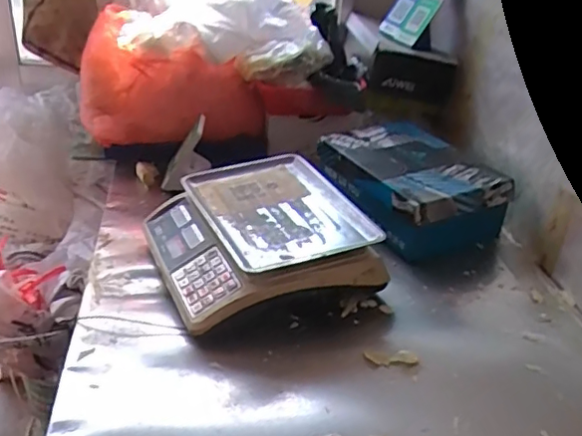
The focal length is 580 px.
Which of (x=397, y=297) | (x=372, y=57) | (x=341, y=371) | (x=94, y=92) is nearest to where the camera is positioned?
(x=341, y=371)

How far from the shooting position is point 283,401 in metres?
0.77

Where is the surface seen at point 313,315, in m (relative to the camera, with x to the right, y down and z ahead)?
(0.036, 0.156, 0.929)

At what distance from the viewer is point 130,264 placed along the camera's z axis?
104.8 cm

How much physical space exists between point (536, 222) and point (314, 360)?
515mm

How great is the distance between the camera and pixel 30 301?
1.29 meters

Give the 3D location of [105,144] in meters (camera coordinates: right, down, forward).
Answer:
(-0.438, -0.173, 1.360)

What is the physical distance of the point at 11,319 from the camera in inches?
49.45

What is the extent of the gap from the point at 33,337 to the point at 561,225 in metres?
1.10

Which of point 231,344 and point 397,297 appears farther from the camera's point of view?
point 397,297

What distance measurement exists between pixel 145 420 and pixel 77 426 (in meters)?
0.08

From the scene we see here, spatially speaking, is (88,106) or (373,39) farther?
(373,39)

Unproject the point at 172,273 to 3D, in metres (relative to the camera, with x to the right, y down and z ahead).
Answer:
(-0.196, 0.092, 0.958)

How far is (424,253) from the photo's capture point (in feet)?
3.52

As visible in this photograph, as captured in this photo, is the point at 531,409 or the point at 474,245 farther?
the point at 474,245

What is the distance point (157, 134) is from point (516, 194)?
83.0 centimetres

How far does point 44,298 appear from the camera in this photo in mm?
1308

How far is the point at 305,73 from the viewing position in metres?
1.32

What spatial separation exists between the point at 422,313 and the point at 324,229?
21.1cm

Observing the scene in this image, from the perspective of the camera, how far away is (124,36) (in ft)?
3.88

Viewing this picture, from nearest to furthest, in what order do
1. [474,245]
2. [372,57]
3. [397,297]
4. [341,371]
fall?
[341,371] → [397,297] → [474,245] → [372,57]

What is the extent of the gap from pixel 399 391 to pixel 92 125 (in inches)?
35.22

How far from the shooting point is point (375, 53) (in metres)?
1.38
